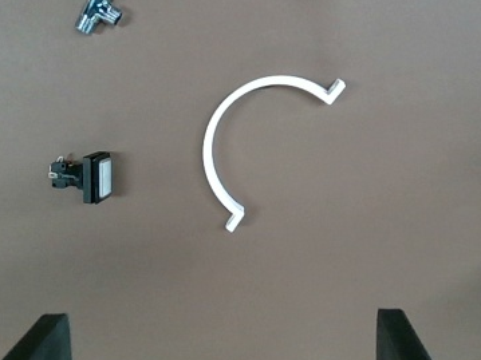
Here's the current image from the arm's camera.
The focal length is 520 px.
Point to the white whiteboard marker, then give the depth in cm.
no white whiteboard marker visible
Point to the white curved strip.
(209, 146)
